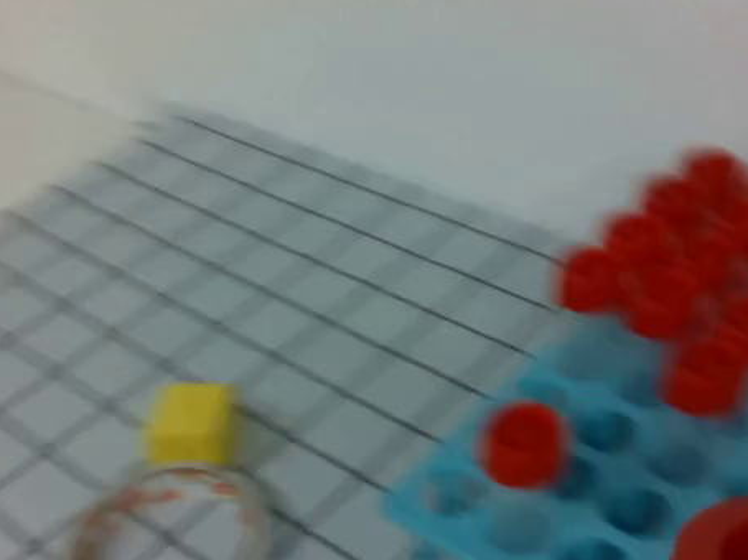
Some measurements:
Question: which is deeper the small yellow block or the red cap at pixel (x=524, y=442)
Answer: small yellow block

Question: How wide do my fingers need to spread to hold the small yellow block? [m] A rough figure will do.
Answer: 0.04

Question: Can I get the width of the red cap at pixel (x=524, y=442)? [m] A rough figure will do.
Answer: 0.03

